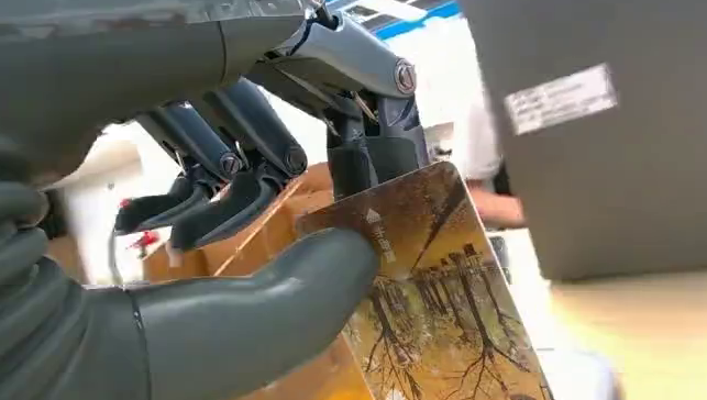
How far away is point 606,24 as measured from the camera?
282 mm

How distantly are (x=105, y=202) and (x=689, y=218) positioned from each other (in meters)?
0.984

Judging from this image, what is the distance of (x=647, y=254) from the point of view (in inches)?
12.56

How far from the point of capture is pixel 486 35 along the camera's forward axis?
0.314 meters

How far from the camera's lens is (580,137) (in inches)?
12.28

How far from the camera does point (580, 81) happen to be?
30.0 centimetres

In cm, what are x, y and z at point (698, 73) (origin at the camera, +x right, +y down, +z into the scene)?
(20.9, -7.7, 26.9)

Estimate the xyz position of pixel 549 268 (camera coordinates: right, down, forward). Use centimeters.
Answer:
(15.0, 5.3, 35.6)

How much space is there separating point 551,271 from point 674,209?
0.096 m

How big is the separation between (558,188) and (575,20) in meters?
0.115

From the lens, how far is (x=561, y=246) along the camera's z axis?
345 mm

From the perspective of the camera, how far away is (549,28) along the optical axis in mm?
296

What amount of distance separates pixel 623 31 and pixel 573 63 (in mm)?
34

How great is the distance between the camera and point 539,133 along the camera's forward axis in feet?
1.058

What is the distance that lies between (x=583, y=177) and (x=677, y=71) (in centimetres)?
8.7

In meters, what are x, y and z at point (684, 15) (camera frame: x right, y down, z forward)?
(0.197, -0.109, 0.263)

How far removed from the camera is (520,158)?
13.18 inches

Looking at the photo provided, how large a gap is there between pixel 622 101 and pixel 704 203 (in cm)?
8.5
